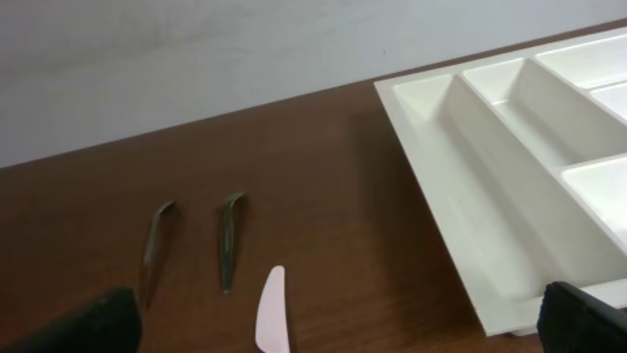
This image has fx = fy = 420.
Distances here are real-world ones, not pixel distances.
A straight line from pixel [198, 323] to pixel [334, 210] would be 14.6 centimetres long.
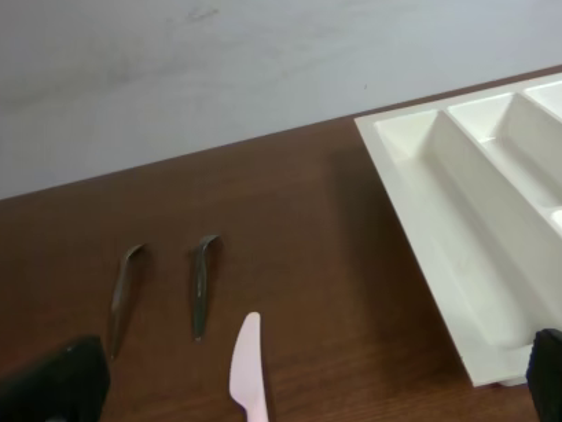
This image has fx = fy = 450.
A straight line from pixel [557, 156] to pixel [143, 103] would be 47.5 centimetres long.
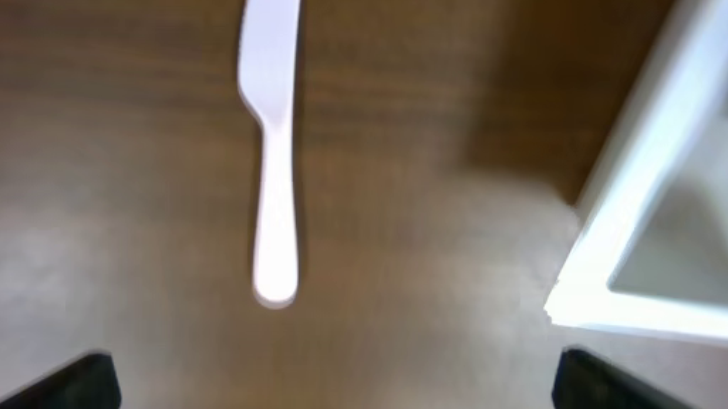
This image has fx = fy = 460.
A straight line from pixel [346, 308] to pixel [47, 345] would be 16.6 centimetres long.
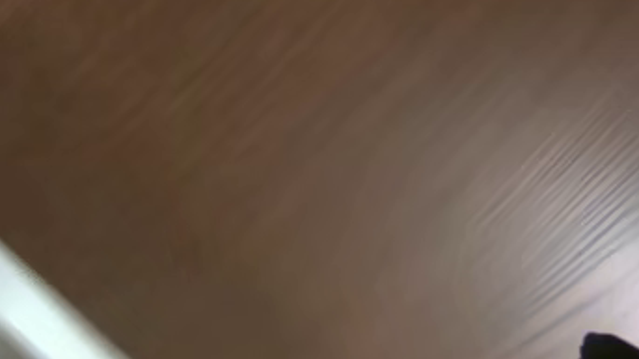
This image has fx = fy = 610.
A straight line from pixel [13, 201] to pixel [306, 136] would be 12.2 centimetres long.
